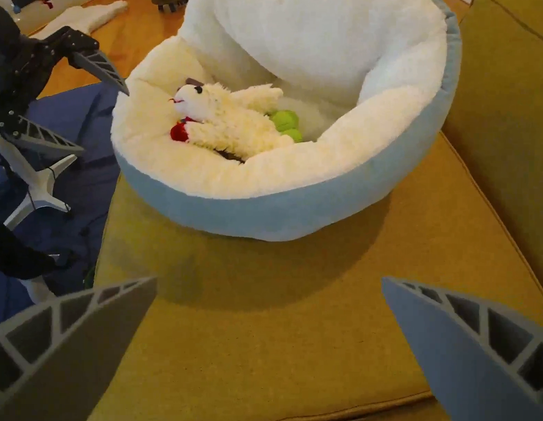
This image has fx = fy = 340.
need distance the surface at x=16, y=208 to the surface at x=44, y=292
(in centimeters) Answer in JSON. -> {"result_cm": 59.5}
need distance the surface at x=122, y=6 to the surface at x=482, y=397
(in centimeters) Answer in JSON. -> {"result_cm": 399.2}
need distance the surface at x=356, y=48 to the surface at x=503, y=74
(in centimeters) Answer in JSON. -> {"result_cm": 31.8}
